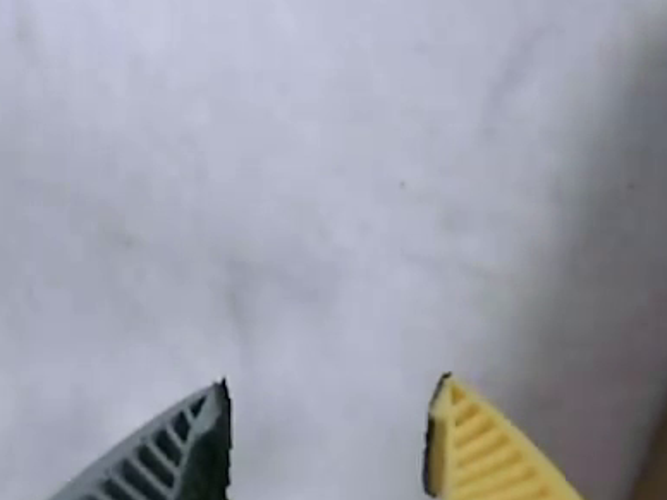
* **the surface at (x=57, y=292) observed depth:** 15 cm
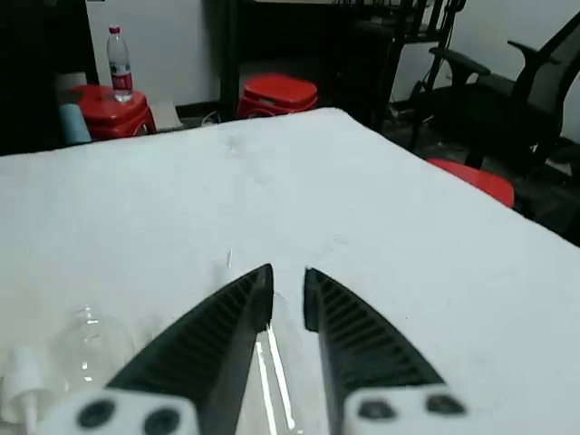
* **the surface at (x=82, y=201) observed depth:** 36 cm
